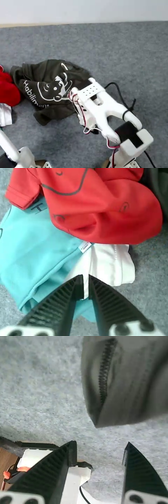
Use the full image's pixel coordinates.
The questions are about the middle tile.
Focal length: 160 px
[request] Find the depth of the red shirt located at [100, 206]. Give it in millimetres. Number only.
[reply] 140
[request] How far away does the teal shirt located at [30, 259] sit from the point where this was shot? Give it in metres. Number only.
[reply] 0.181
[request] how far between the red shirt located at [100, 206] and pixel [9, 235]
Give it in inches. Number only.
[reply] 4.8
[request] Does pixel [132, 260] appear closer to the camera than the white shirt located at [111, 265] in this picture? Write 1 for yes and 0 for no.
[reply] 0
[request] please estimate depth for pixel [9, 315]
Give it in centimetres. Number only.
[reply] 28.2
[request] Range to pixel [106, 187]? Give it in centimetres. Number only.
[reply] 13.9
